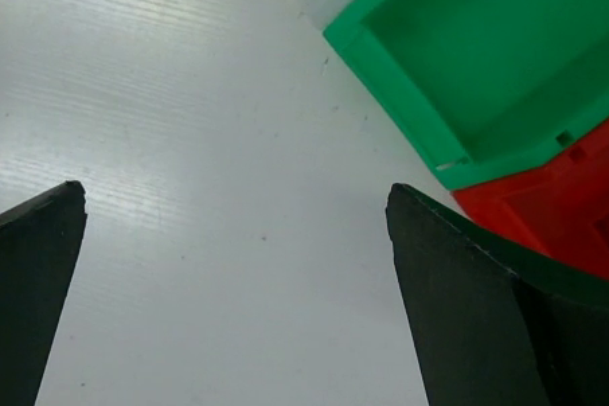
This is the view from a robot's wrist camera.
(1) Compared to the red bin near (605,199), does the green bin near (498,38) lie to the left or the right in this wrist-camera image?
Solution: Left
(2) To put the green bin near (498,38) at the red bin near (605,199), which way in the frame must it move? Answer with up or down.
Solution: Down
